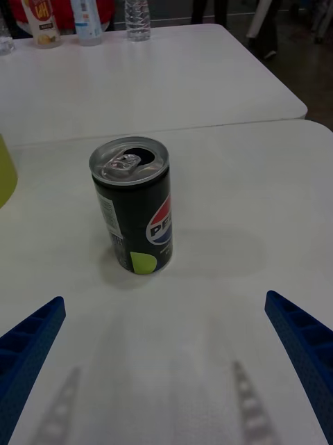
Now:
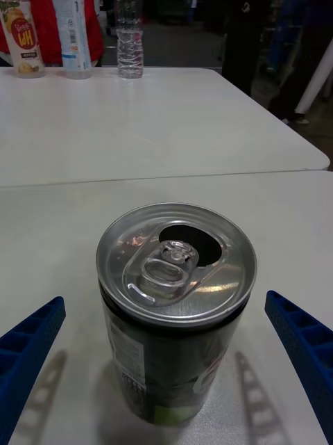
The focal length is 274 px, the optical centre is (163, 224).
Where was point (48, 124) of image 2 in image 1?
[67, 92]
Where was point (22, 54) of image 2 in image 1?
[40, 26]
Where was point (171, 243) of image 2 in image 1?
[128, 155]
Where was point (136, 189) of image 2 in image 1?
hidden
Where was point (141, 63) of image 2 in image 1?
[148, 25]
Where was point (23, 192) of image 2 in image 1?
[52, 147]
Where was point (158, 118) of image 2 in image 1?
[160, 80]
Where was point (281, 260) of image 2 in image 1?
[238, 187]
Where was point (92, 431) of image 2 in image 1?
[100, 277]
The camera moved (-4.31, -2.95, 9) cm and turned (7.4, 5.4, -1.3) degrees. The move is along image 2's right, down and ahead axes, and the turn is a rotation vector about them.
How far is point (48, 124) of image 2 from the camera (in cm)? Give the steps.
In image 1: (67, 92)
Lens distortion: small
Without the rotation = (67, 92) rotated by (-7.4, -5.4, 1.3) degrees = (46, 127)
Parallax in y = 127 - 124 = 3 px, too small to triangulate
Depth by eye ~ 42.5 cm
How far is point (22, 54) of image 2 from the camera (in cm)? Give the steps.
In image 1: (40, 26)
Lens distortion: too large to triangulate
Depth by eye ~ 59.3 cm
